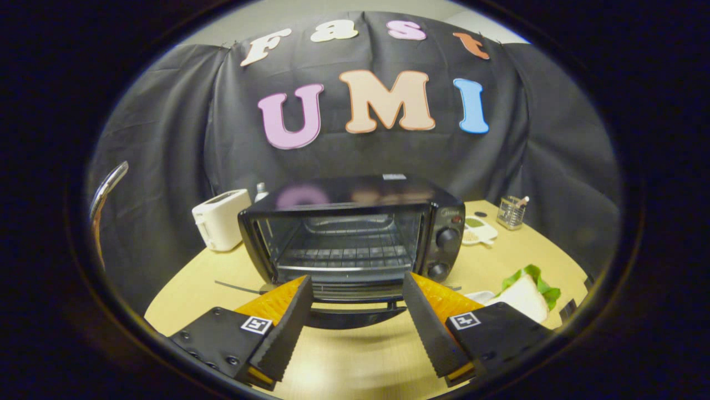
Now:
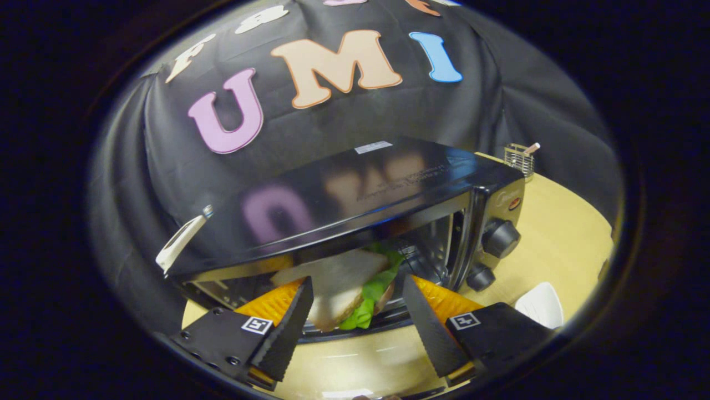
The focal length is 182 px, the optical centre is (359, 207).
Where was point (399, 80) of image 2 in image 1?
[432, 125]
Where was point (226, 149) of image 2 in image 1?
[281, 144]
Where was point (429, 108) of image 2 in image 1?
[451, 154]
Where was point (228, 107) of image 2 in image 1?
[294, 111]
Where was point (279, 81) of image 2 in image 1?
[340, 104]
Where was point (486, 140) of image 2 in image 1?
[495, 193]
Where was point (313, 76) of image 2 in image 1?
[367, 108]
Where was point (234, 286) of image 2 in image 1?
[276, 237]
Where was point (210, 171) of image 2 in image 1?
[262, 157]
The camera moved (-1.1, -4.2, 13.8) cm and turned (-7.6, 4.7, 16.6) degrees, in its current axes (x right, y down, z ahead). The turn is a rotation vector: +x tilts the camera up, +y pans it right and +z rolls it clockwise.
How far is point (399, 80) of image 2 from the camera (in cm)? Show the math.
Match in image 1: (432, 125)
Lens distortion: too large to triangulate
Estimated depth ≈ 43.5 cm
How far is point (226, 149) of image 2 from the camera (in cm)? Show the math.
Match in image 1: (281, 144)
Lens distortion: too large to triangulate
Estimated depth ≈ 46.5 cm
